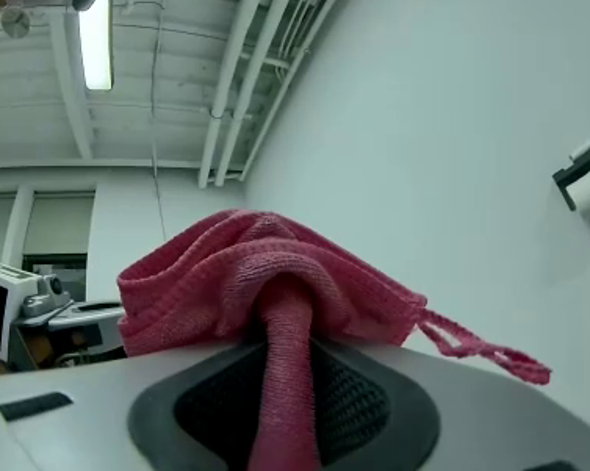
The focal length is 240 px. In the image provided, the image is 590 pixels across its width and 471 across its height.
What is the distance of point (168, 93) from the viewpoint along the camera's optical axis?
161.1 centimetres

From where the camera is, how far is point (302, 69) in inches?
55.20

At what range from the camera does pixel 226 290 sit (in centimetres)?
9.9

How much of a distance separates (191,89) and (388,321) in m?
2.19

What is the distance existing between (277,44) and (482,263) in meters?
1.67

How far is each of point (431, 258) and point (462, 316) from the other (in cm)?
22.7

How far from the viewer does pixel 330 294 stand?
10.6 cm

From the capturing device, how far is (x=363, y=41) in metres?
0.92

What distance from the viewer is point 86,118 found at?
4.768 feet

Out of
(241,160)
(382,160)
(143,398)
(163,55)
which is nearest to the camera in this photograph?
(143,398)

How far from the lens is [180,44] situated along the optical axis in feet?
4.22

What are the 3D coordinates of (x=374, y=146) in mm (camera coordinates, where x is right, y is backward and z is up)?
(355, -971, 389)

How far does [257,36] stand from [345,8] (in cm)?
59.9

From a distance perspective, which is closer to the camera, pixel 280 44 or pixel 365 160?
pixel 365 160

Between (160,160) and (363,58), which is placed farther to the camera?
(160,160)

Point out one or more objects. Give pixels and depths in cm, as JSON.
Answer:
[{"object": "pink cloth", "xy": [254, 279], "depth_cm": 9.9}]

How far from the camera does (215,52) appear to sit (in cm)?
142.6

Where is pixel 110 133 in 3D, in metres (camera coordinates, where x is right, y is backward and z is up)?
(-1.740, -1.749, 0.923)
